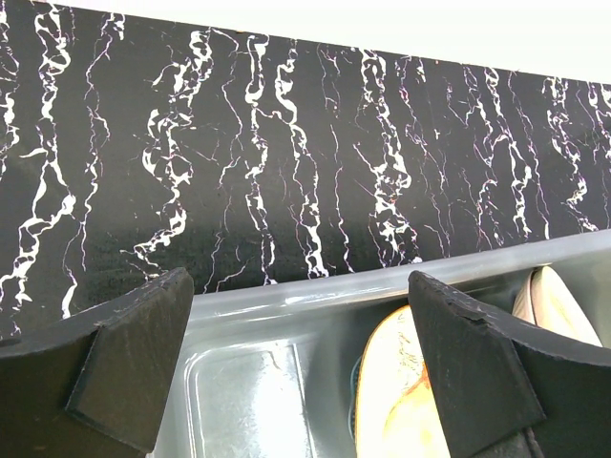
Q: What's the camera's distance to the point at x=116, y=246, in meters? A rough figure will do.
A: Roughly 0.37 meters.
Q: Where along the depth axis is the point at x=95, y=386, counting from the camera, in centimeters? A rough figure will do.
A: Depth: 8 centimeters.
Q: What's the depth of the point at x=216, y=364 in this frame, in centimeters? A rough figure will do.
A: 36 centimeters or so.
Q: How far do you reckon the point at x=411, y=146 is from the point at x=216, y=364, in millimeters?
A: My estimate is 370 millimeters.
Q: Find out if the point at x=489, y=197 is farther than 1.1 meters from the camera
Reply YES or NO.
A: NO
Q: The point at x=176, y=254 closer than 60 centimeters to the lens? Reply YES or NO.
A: YES
